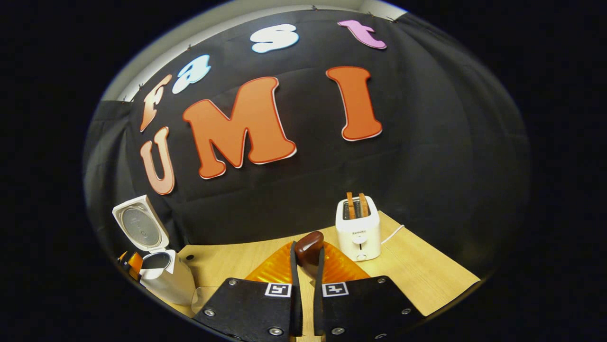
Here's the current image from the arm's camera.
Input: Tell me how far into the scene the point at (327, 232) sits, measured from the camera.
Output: 579 mm
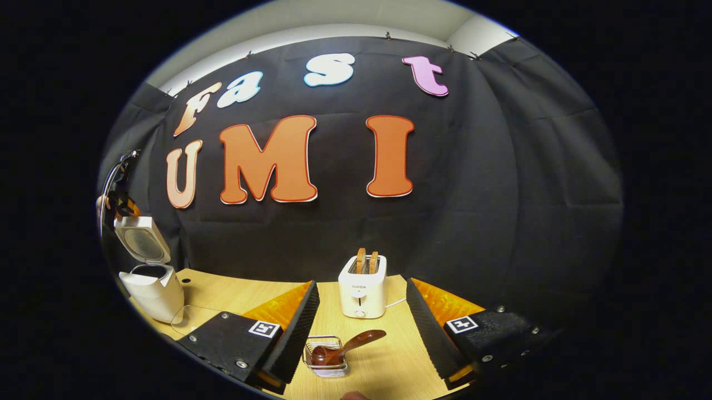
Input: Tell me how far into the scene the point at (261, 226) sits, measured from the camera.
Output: 532 mm
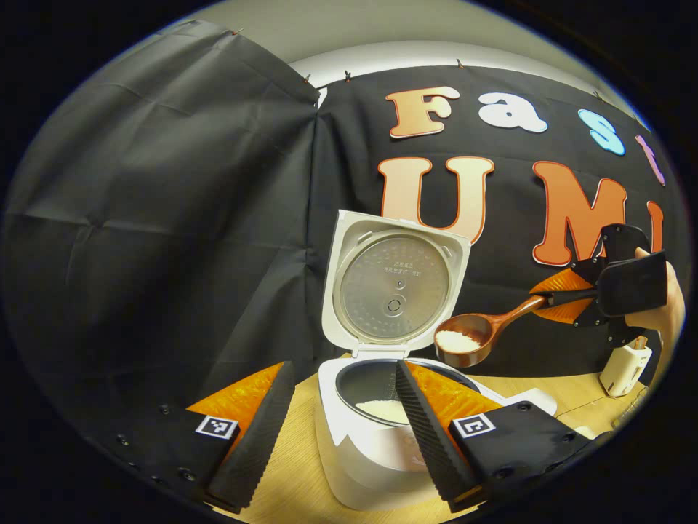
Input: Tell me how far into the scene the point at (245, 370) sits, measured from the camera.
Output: 570 mm
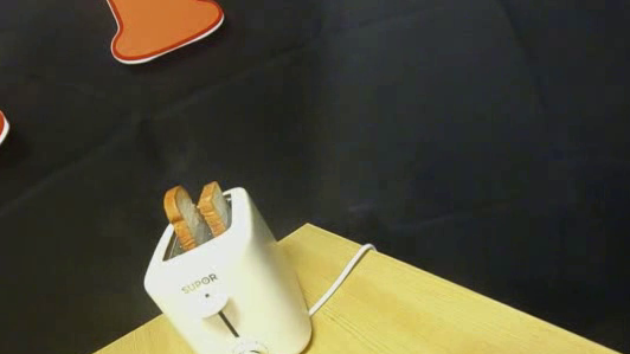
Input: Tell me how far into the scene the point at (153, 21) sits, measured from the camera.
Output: 412 mm
